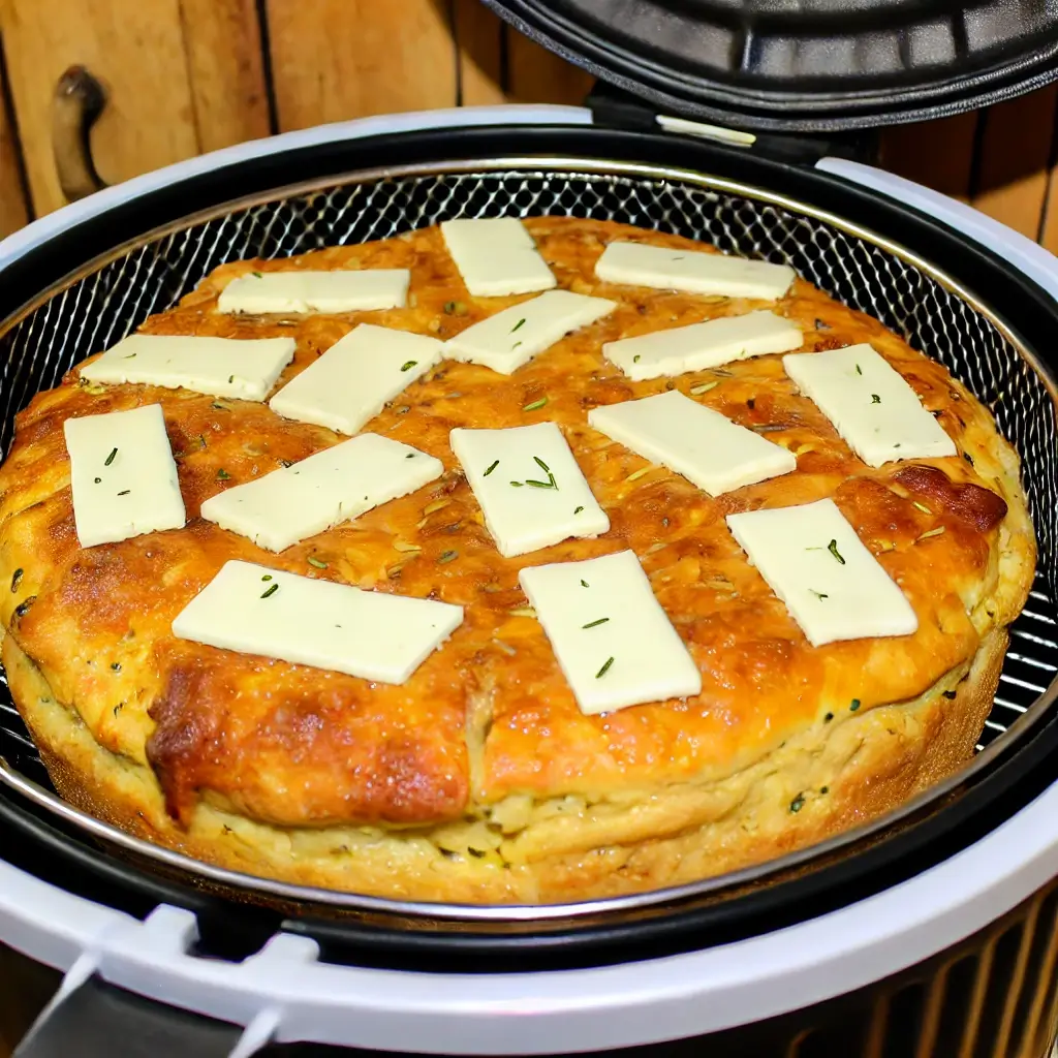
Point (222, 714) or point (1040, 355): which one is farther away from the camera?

Point (1040, 355), it's more distant.

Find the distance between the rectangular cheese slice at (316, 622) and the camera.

Around 17.1 in.

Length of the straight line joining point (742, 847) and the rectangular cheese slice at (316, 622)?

~4.3 in

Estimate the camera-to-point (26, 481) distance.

About 19.4 in from the camera.

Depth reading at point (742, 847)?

The depth is 17.0 in.

